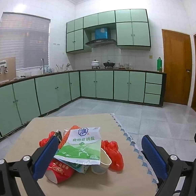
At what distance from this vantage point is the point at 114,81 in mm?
2303

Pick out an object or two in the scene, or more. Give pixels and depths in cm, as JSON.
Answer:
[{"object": "red paper cup", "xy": [59, 173], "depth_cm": 20.4}, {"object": "white plastic cup", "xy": [102, 163], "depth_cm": 21.2}]

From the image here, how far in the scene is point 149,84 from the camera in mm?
1984

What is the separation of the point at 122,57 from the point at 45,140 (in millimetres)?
2676

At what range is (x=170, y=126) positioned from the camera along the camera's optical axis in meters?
1.249

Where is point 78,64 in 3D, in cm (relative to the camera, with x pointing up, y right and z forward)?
(106.0, -60.4, 312.4)

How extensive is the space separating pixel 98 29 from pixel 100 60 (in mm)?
898

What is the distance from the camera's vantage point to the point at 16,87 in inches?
46.40

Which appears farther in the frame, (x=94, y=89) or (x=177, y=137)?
(x=94, y=89)

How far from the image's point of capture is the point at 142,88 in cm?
207.7

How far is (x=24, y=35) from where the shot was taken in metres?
1.474

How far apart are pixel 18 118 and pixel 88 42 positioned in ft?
7.539

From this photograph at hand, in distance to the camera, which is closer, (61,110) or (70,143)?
(70,143)

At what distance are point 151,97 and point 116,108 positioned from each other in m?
0.825

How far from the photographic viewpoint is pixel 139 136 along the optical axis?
1.139 meters

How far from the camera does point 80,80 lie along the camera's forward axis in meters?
2.675

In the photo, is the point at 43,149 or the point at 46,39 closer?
the point at 43,149

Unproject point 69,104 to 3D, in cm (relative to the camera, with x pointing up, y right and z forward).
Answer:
(-14.9, -67.1, 234.7)
